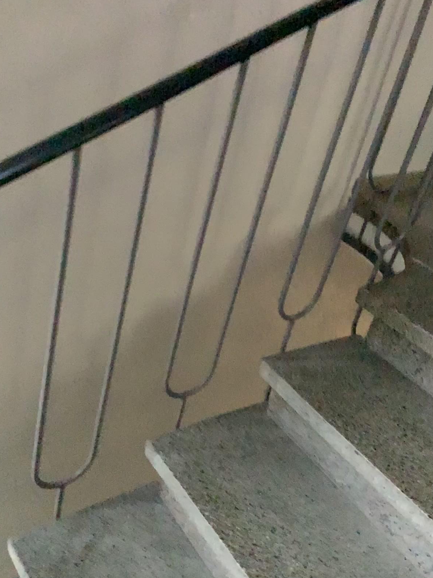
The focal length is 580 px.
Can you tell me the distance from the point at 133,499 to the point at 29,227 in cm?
70

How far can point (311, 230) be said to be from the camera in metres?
2.19

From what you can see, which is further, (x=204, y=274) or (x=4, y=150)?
(x=204, y=274)

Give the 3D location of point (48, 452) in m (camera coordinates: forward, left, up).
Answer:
(1.74, 0.50, -0.49)

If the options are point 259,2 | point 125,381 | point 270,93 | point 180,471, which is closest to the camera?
point 180,471

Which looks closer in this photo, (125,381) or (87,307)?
(87,307)

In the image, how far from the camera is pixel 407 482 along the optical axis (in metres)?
1.21

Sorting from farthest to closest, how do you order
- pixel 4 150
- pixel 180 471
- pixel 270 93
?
pixel 270 93, pixel 180 471, pixel 4 150

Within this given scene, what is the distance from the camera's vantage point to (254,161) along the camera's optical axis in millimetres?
1837

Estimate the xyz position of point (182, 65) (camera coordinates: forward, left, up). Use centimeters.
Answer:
(142, 8, 55)

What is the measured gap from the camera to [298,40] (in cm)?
163

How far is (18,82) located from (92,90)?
174 millimetres

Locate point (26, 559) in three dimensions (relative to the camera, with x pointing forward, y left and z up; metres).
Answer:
(1.23, 0.40, -0.57)

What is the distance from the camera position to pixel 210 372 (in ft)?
4.99

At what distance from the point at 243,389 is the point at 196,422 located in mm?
859

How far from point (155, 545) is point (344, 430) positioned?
19.8 inches

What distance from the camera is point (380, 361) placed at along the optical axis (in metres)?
1.60

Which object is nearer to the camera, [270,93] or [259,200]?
[259,200]

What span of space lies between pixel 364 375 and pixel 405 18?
4.24 feet

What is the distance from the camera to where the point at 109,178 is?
1466mm

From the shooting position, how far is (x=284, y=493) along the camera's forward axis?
131 centimetres

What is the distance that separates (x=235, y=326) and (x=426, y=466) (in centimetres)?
109

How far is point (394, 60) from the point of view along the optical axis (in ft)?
6.92
